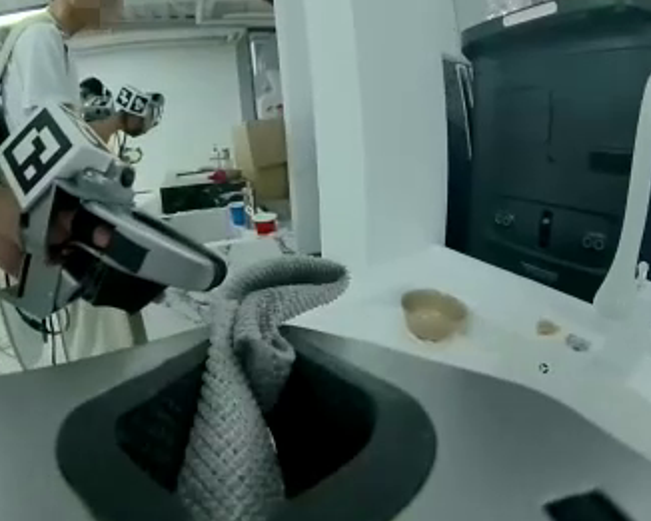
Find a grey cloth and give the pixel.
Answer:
(228,466)

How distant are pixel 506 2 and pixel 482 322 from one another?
69.7 centimetres

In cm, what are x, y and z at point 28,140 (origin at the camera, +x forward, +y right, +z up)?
(13.7, -20.8, 7.3)

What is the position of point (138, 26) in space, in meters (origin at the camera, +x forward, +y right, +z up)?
(2.355, -2.106, 2.650)

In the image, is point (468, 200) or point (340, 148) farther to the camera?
point (468, 200)

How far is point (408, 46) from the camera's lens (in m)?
0.549

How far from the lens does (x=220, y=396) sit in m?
0.084

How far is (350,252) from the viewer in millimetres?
730

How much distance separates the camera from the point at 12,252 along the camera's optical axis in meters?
0.156

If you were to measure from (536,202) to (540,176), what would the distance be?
6.2cm

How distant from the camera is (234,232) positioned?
3.584 feet

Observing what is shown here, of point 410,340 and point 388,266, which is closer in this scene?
point 410,340

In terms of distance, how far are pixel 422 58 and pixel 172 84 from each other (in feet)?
10.645

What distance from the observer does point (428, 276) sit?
65.7 cm

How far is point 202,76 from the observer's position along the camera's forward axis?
279.9 cm

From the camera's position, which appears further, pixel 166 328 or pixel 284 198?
pixel 284 198

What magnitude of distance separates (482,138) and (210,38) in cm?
343.3

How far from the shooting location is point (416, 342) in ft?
1.741
